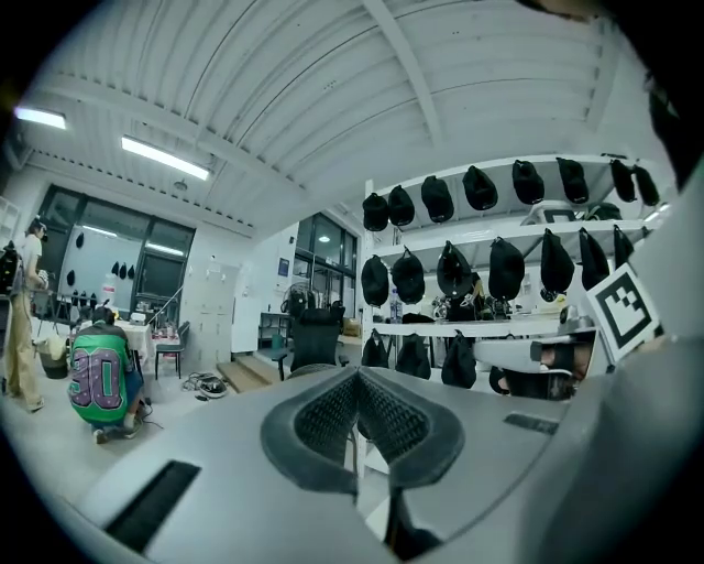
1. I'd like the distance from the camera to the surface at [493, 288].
About 2ft.
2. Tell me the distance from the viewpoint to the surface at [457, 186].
About 3ft.
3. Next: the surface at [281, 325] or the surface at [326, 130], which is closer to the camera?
The surface at [326, 130].
